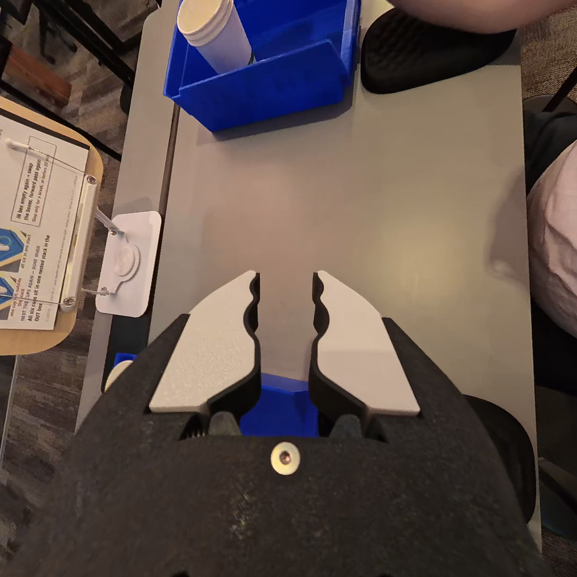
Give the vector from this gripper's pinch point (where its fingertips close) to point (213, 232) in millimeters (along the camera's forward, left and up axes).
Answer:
(305, 139, 97)

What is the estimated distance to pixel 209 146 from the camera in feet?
1.590

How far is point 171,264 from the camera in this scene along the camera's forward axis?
480 mm

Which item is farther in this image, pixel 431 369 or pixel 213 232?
pixel 213 232

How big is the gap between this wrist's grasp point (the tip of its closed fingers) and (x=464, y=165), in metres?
0.316

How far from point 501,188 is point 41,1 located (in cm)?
215.4

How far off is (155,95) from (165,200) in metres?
0.281

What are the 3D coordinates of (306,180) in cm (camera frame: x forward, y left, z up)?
(39.1, -2.9, 17.4)

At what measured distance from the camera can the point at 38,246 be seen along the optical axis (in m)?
0.341

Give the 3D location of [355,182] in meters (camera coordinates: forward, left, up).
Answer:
(0.360, -0.099, 0.158)

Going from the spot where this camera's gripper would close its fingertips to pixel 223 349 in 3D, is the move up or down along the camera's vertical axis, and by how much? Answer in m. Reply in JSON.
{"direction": "down", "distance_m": 0.028}

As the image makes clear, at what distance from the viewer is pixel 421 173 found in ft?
1.072

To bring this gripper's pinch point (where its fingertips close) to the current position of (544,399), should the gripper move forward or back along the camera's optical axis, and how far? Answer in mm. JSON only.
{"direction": "forward", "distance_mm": 180}

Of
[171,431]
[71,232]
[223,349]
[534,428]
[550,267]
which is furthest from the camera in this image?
[71,232]

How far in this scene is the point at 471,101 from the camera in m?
0.315

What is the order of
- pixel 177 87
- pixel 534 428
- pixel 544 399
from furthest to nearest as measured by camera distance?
pixel 177 87
pixel 544 399
pixel 534 428

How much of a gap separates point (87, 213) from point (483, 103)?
573 mm

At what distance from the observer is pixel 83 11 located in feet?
5.559

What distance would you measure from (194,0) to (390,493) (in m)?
0.571

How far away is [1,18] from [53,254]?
470.2 cm

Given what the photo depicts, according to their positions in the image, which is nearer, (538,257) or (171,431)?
(171,431)

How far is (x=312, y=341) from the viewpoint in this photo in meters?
0.352

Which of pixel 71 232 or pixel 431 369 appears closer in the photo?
pixel 431 369

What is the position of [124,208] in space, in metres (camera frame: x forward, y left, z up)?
(0.562, 0.381, 0.186)

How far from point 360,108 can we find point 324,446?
0.459 meters

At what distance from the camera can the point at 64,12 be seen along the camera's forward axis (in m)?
1.256

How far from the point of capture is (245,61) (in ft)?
1.347
